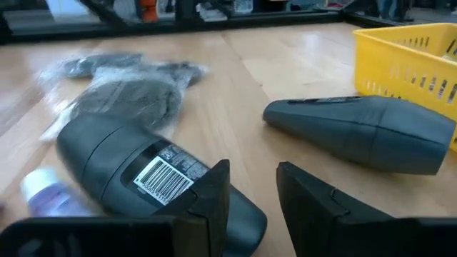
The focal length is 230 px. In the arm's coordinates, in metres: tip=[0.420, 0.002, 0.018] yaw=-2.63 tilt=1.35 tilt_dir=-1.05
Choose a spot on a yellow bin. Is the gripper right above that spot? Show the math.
Yellow bin: pixel (406, 53)
Spot straight below the gripper: (251, 193)
Gap right in the image: about 0.113 m
Gap up in the image: about 0.082 m
Image right, in the arm's axes = (cos(yaw), sin(yaw)) = (cos(-2.63), sin(-2.63)) = (-0.872, -0.490)
Image up, in the arm's axes = (-sin(yaw), cos(yaw)) = (0.490, -0.872)
Move = gap right * image right + gap up * image up = 0.113 * (-0.872, -0.490) + 0.082 * (0.490, -0.872) = (-0.058, -0.127) m
Target = tip + move = (0.420, 0.002) + (-0.058, -0.127) = (0.362, -0.125) m
Distance to move = sqrt((-0.058)^2 + (-0.127)^2) = 0.140 m
Lined up (within 0.02 m)? 0.140 >= 0.02, so no
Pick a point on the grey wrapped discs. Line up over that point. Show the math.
Grey wrapped discs: pixel (117, 90)
Spot straight below the gripper: (251, 193)
Gap right in the image: about -0.112 m
Gap up in the image: about 0.111 m
Image right, in the arm's axes = (cos(yaw), sin(yaw)) = (cos(-2.63), sin(-2.63)) = (-0.872, -0.490)
Image up, in the arm's axes = (-sin(yaw), cos(yaw)) = (0.490, -0.872)
Move = gap right * image right + gap up * image up = -0.112 * (-0.872, -0.490) + 0.111 * (0.490, -0.872) = (0.152, -0.042) m
Target = tip + move = (0.420, 0.002) + (0.152, -0.042) = (0.572, -0.040) m
Distance to move = sqrt(0.152^2 + (-0.042)^2) = 0.158 m
Lined up to begin with (within 0.02 m)? 0.158 >= 0.02, so no
